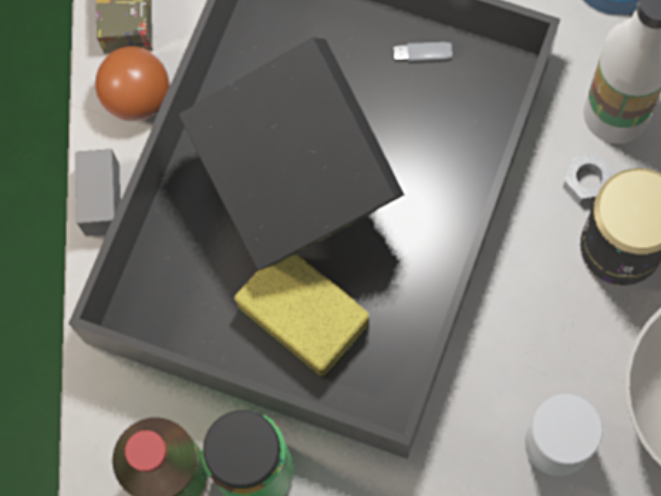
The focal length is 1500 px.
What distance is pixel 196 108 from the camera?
4.133 ft

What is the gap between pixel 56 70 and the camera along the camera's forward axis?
238.7 cm

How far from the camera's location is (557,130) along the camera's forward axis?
1364 mm

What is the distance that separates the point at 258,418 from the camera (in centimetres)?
116.6

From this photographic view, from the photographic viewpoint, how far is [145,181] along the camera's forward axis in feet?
4.296

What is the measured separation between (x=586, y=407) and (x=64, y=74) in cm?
138.5

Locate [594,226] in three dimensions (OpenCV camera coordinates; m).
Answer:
(0.219, -0.018, 1.239)

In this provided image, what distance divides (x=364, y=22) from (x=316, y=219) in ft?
0.815

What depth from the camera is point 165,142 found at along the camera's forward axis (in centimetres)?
133.0

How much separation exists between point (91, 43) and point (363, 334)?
0.377m

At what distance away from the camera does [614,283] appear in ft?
4.304

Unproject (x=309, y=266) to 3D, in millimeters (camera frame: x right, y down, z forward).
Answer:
(-18, 16, 1295)

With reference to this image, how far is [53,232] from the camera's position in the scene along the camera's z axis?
2.311m

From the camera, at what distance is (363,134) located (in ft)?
4.019

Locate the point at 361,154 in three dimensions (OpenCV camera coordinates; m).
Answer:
(0.026, -0.076, 1.224)
